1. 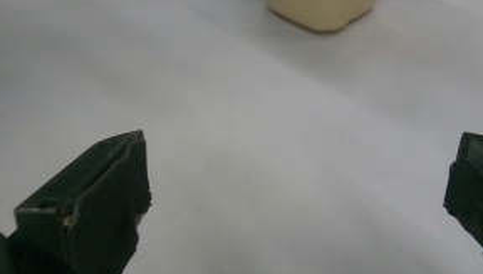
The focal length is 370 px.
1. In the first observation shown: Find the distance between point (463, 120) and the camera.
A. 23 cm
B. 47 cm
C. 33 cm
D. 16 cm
A. 23 cm
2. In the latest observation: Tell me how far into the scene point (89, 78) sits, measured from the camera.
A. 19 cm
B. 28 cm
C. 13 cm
B. 28 cm
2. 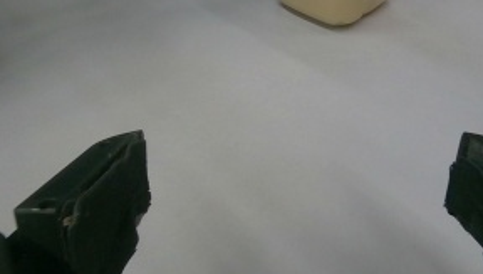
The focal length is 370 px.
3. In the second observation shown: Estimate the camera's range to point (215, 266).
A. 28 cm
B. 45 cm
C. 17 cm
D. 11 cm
C. 17 cm
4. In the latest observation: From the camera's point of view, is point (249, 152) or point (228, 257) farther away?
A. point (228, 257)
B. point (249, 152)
B. point (249, 152)
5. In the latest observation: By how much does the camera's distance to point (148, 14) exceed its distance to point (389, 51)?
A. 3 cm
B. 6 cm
B. 6 cm
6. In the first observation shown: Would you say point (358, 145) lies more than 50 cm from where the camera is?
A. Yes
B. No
B. No
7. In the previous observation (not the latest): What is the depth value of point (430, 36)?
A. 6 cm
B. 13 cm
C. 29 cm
C. 29 cm
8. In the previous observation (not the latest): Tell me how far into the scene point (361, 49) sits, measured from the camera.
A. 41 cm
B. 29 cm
B. 29 cm
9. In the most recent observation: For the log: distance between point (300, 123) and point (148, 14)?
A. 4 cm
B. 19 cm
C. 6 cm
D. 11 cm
B. 19 cm
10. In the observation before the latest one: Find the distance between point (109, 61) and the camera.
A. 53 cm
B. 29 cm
B. 29 cm
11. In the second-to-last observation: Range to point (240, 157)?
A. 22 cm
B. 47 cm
A. 22 cm
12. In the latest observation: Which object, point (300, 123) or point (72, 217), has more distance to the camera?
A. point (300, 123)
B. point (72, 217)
A. point (300, 123)
